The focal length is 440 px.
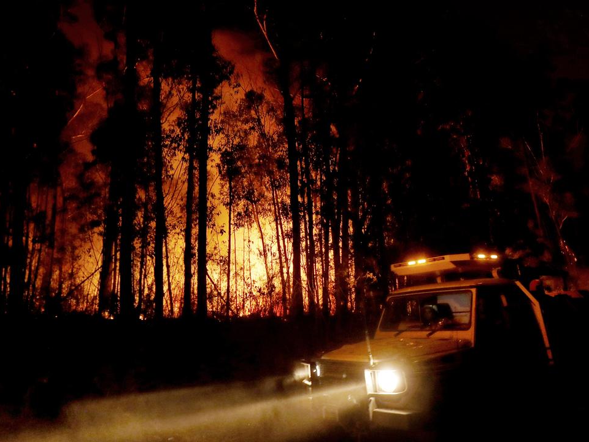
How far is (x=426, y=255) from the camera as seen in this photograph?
13881 mm

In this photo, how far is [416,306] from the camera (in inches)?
185

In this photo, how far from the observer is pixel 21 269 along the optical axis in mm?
10833

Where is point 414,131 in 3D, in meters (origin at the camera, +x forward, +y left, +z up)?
(14.71, -4.06, 3.02)

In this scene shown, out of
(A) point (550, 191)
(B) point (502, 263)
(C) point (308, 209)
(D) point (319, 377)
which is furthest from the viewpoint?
(A) point (550, 191)

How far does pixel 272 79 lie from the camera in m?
14.1

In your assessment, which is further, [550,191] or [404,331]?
[550,191]

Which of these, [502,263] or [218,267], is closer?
[502,263]

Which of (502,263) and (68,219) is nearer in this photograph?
(502,263)

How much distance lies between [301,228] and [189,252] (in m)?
3.40

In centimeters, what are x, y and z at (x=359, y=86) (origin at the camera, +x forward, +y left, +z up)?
(1450, -215, 444)

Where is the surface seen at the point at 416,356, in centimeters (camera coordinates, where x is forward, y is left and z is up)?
(359, -101, -112)

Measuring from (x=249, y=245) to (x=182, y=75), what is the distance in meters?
5.96

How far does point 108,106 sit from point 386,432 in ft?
41.7

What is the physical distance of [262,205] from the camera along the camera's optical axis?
1460cm

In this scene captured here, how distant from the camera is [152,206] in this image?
43.4ft

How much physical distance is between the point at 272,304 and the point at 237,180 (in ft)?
14.2

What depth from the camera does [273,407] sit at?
650 centimetres

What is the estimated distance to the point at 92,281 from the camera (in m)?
15.9

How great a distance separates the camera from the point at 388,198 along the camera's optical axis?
13832mm

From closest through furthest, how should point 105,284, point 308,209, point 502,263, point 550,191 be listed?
point 502,263 → point 308,209 → point 105,284 → point 550,191

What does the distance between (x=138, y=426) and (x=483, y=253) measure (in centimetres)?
496

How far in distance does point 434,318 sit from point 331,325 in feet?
31.0
